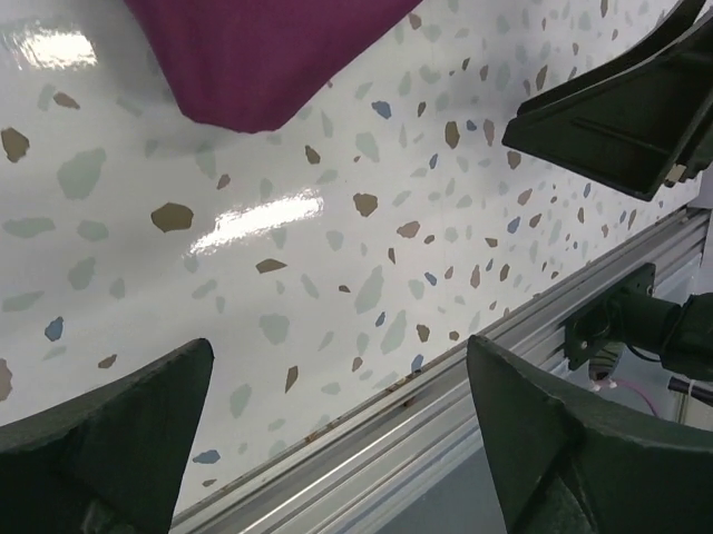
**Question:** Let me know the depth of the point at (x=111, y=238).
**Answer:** Roughly 195 mm

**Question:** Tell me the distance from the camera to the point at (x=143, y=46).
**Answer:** Roughly 184 mm

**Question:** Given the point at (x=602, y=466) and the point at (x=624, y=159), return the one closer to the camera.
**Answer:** The point at (x=602, y=466)

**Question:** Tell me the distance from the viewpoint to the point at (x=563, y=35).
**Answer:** Roughly 353 mm

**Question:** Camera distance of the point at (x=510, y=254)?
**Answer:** Roughly 385 mm

